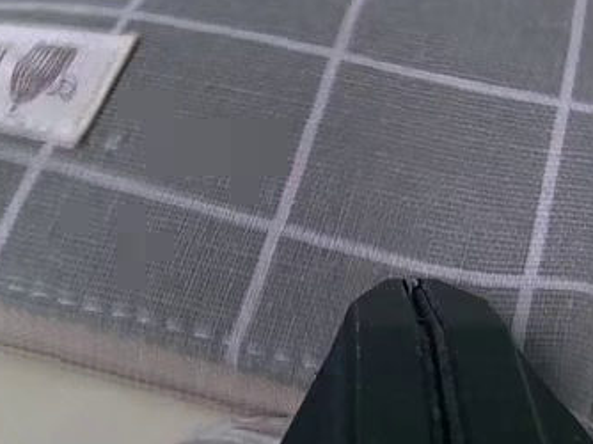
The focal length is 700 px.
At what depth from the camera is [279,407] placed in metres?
0.095

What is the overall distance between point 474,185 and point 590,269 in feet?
0.069

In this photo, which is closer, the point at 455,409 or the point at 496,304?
the point at 455,409

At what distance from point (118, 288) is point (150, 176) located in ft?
0.065

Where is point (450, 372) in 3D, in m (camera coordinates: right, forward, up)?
(0.016, 0.069, -0.015)

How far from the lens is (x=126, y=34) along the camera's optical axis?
132 millimetres

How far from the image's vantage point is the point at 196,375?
0.318 feet

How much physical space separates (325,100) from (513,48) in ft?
0.114

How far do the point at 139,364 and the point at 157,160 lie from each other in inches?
1.31

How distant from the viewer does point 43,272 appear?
105mm

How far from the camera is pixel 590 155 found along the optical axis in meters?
0.109

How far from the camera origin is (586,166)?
108 millimetres

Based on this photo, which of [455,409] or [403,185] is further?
[403,185]

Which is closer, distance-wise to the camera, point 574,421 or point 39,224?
point 574,421

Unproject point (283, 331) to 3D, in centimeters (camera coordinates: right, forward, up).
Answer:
(-0.2, 9.6, -1.5)

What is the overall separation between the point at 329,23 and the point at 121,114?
0.040 metres

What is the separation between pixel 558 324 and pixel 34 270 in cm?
7.5

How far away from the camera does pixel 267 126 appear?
11.5 centimetres

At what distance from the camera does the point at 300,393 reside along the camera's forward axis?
0.306ft

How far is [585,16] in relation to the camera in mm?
126

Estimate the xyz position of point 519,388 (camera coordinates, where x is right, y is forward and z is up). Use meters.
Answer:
(0.022, 0.067, -0.016)
